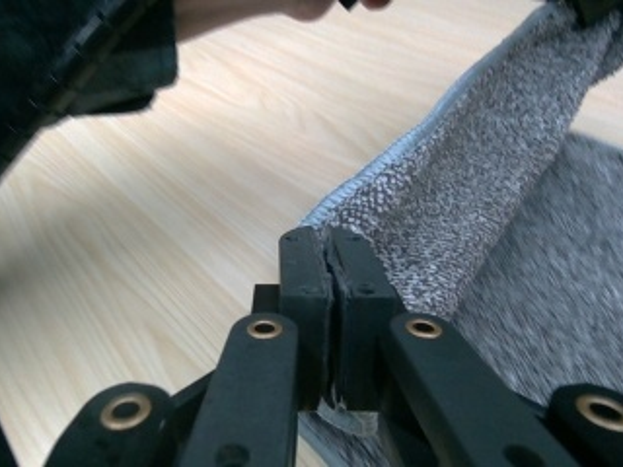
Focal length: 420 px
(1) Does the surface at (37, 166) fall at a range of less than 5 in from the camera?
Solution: no
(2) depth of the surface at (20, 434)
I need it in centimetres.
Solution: Its depth is about 16.2 cm.
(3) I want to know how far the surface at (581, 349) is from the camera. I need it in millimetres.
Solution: Close to 191 mm.
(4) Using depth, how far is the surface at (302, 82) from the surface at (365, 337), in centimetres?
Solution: It's about 31.9 cm.
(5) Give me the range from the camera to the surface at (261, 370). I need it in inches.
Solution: The camera is 2.4 in from the surface at (261, 370).
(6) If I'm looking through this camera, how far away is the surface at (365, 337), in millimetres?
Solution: Estimated at 78 mm.
